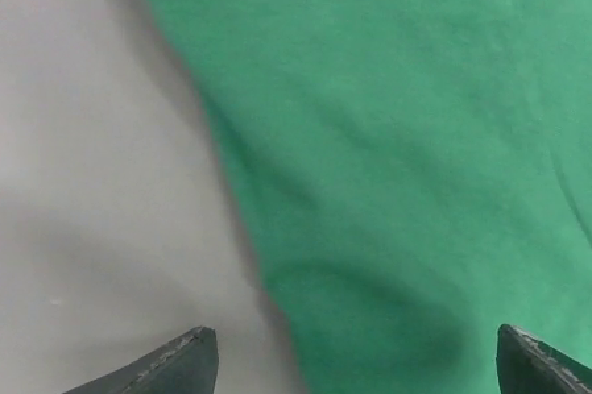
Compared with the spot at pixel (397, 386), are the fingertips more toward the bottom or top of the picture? Top.
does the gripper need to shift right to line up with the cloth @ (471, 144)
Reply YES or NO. YES
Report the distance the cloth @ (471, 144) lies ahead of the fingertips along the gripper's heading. About 5.4 cm.
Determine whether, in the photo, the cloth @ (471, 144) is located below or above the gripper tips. Above.
